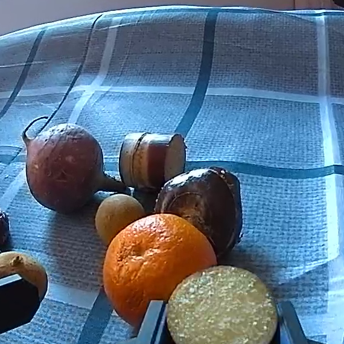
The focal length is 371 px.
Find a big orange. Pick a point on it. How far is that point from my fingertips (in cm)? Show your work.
Where the fingertips would meet: at (220, 317), depth ≈ 12.9 cm
Big orange: at (157, 262), depth ≈ 13.2 cm
Forward = object depth − fingertip depth = 13.2 − 12.9 = 0.3 cm
Right of the fingertips ≈ -2.3 cm
Down from the fingertips ≈ -1.9 cm
Total distance = √(forward² + right² + down²) = √(0.3² + (-2.3)² + (-1.9)²) = 3.0 cm
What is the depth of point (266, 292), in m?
0.111
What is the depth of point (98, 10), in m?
1.196
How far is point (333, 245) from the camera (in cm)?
16.7
